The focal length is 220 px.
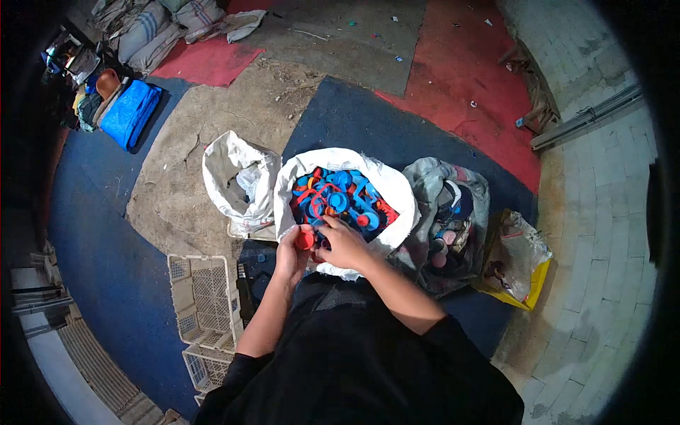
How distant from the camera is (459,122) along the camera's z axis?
5.147ft

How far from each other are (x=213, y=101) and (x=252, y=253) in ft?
4.25

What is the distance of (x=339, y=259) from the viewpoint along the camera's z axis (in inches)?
17.80

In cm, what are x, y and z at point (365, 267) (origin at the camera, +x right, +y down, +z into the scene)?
(6.6, 10.8, 42.9)

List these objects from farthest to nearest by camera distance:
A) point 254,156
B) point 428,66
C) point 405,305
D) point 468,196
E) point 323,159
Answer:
point 428,66 → point 468,196 → point 254,156 → point 323,159 → point 405,305

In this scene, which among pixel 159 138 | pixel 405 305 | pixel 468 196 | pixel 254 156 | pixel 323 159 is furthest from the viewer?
pixel 159 138

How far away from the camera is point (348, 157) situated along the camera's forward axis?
57.3cm

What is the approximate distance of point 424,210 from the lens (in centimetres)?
70.5

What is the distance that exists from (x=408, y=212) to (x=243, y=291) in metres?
0.89

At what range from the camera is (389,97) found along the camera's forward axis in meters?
1.57

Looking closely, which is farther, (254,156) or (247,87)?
(247,87)

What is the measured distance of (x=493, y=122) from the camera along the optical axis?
1.65 metres

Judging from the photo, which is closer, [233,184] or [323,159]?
[323,159]

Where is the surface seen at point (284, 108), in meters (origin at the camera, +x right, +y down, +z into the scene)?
(-0.363, -0.793, 1.478)

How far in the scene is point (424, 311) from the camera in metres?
0.36

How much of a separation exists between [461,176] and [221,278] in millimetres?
1216

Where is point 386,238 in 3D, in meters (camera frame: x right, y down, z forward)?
(0.132, 0.061, 0.526)

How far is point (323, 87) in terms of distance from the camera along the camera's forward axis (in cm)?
152.8

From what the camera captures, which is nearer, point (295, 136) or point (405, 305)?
point (405, 305)

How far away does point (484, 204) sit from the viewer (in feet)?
2.56

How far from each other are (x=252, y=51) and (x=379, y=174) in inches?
74.75

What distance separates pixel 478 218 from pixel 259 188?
893 mm

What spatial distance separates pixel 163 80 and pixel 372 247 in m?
2.56
